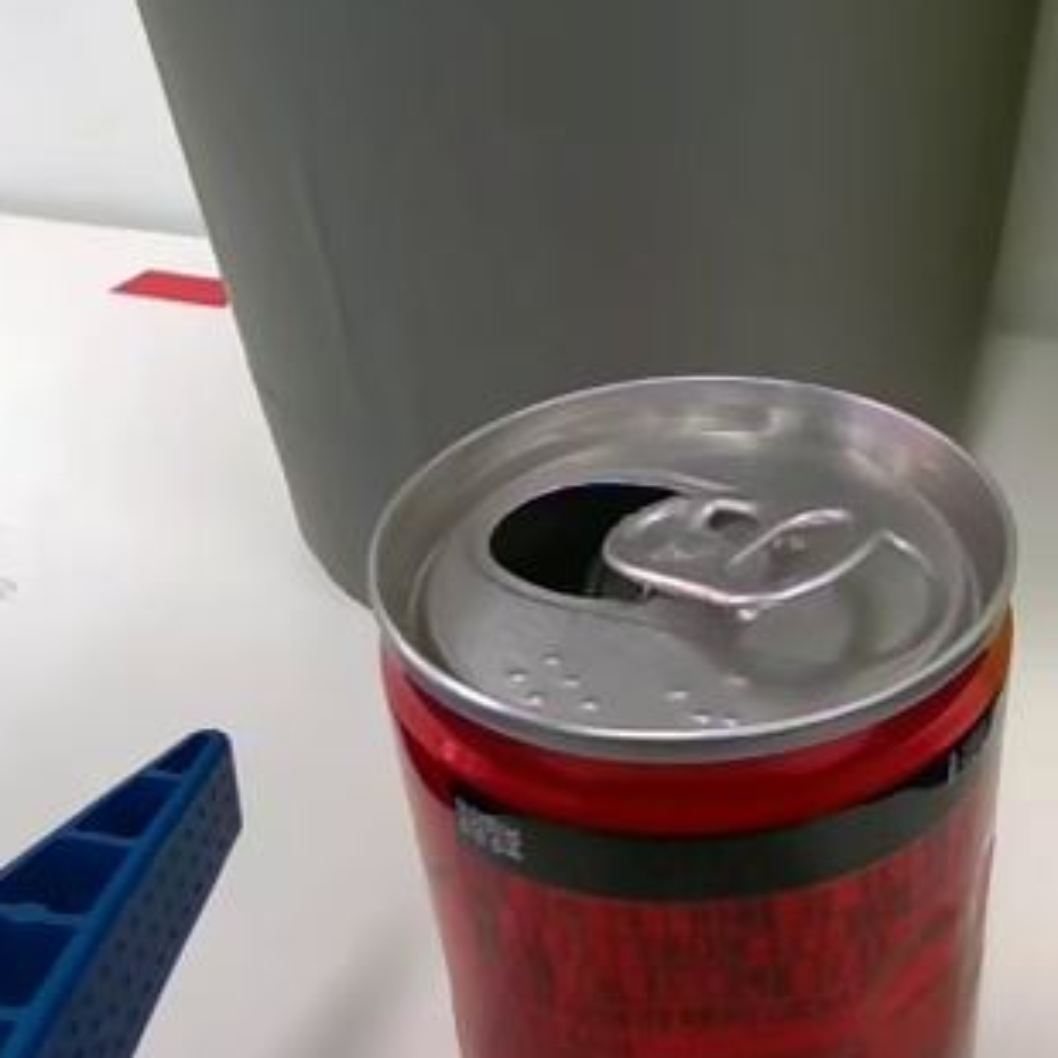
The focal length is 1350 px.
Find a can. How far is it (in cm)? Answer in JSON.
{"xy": [703, 768], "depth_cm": 9.0}
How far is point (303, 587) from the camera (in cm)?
28.6
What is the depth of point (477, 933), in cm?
10.3
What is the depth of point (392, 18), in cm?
19.5
